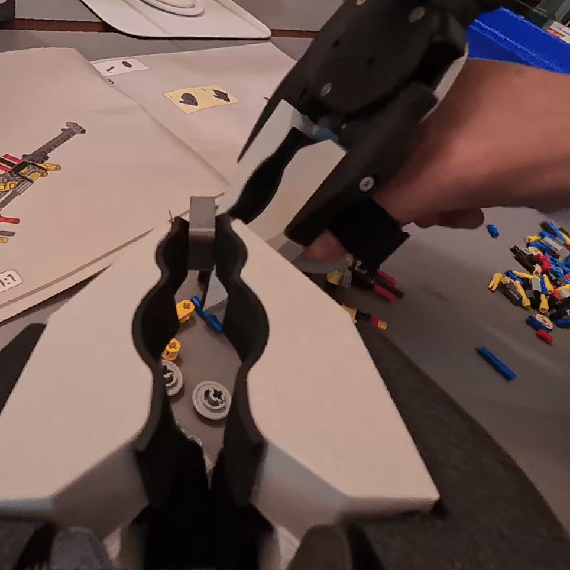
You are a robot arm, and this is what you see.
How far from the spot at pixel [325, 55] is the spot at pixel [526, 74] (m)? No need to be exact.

0.08 m

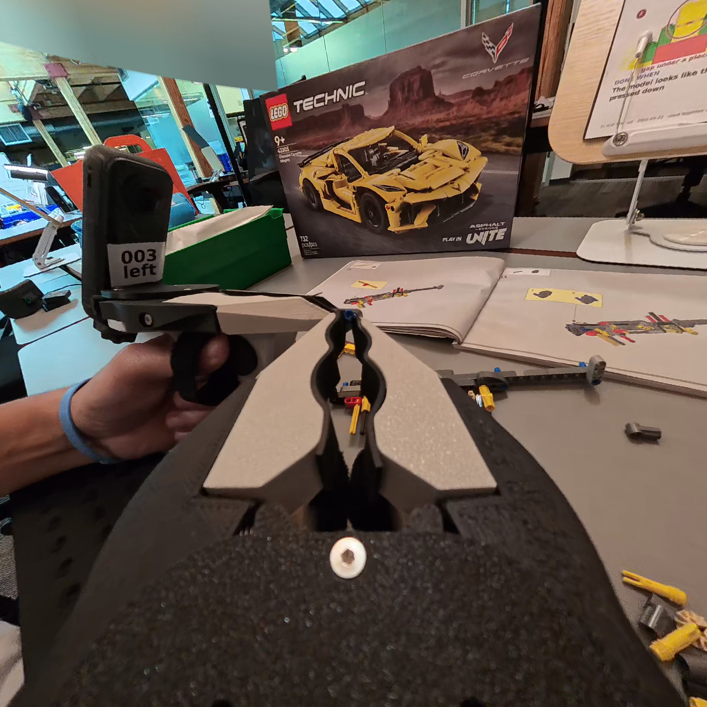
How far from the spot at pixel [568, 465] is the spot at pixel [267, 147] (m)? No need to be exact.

1.78 m

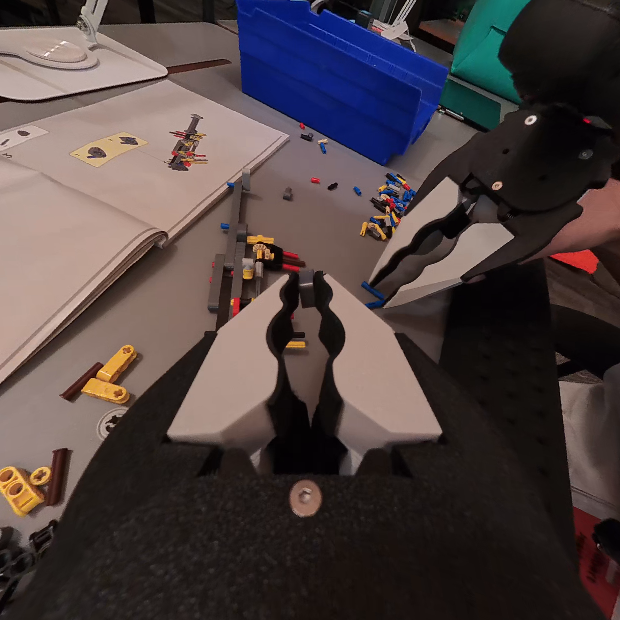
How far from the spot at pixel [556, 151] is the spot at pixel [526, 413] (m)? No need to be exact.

0.17 m

